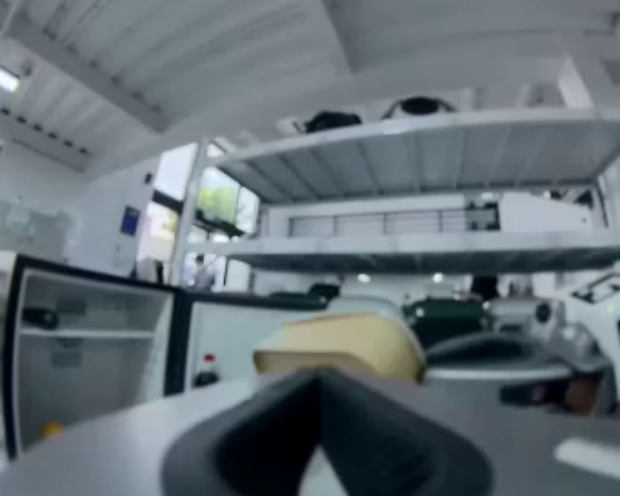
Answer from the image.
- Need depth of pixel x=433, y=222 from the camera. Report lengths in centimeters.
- 537.0 cm
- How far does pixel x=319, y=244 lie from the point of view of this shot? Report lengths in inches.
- 35.4 in
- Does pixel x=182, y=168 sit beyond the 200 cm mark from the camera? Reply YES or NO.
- YES
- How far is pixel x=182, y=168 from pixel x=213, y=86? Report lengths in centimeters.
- 296.3 cm
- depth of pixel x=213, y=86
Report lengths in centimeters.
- 205.9 cm
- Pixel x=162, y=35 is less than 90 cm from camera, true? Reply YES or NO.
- NO
